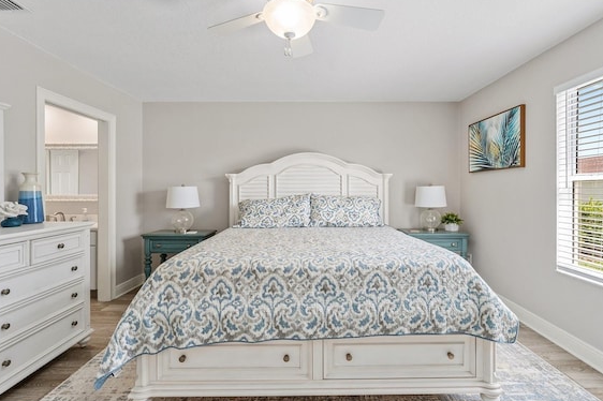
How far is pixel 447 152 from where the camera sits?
175 inches

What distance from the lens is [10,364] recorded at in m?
2.06

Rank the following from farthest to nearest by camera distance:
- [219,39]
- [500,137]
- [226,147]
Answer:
[226,147]
[500,137]
[219,39]

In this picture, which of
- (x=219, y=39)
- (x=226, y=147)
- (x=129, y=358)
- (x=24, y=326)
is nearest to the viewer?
(x=129, y=358)

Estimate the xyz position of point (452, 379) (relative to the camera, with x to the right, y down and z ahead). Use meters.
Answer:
(0.85, 1.01, 1.91)

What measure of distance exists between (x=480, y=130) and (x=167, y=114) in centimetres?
386

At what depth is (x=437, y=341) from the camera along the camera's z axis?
1.92 metres

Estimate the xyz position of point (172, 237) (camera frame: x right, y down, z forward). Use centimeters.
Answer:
(-147, 42, 392)

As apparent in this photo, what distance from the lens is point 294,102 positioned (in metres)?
4.41

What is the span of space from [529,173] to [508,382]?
1829 mm

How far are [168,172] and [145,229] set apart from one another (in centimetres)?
82

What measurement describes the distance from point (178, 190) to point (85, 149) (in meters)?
1.52

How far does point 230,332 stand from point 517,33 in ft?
9.41

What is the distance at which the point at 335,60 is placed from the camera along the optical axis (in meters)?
3.05

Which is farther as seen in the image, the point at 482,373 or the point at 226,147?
the point at 226,147

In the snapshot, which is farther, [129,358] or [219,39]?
[219,39]

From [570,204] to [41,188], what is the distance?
4065mm

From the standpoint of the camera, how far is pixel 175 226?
13.7 feet

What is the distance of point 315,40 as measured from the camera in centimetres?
265

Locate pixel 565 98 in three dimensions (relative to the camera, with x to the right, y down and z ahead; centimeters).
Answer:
(209, -81, 264)

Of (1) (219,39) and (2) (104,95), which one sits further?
(2) (104,95)

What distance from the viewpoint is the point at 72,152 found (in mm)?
4500

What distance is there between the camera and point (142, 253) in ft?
14.8
